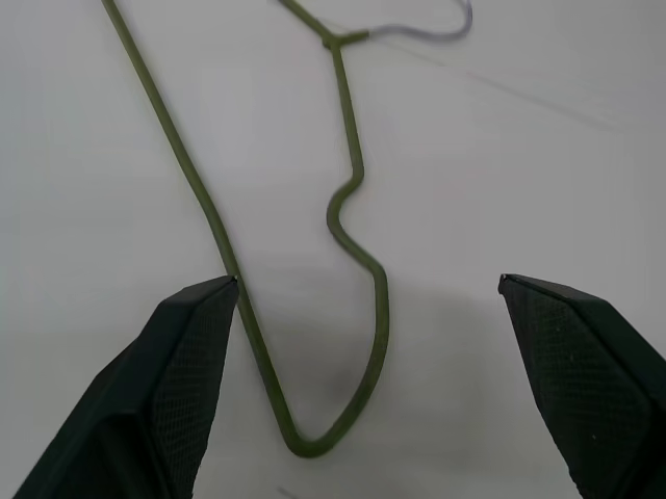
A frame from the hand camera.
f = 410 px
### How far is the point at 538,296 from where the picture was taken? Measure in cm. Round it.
Its depth is about 9 centimeters.

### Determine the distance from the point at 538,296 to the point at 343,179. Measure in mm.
Roughly 83 millimeters.

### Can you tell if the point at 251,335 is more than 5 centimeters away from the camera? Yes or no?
yes

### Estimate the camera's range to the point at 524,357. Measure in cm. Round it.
I'd estimate 9 centimeters.

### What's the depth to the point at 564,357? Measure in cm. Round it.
Roughly 7 centimeters from the viewpoint.

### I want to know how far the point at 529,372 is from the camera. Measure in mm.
The camera is 89 millimeters from the point at 529,372.

